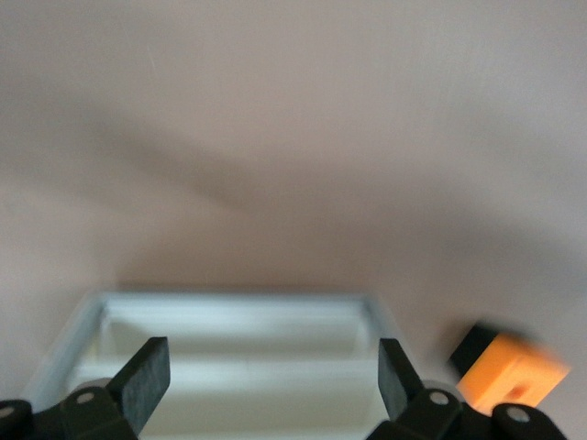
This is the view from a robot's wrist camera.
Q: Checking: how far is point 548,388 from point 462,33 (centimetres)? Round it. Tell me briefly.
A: Somewhere around 38 cm.
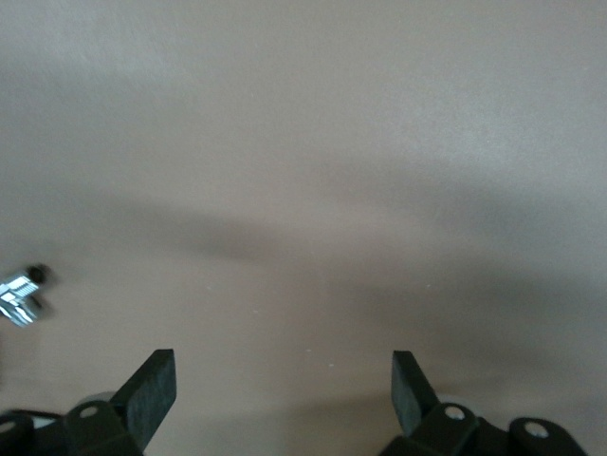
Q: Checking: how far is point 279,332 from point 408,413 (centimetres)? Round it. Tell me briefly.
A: Somewhere around 20 cm.
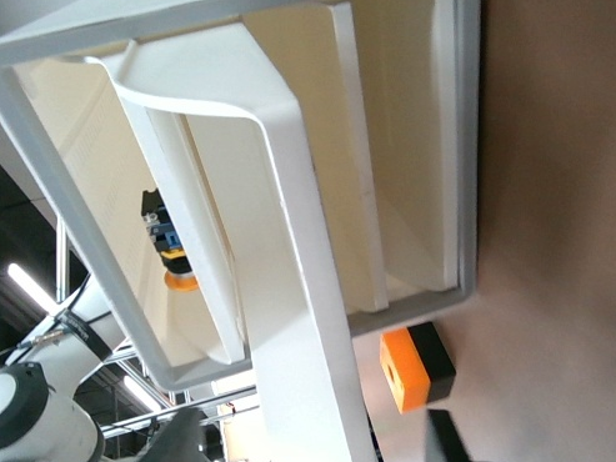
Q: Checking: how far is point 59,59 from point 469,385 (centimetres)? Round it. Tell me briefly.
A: Somewhere around 45 cm.
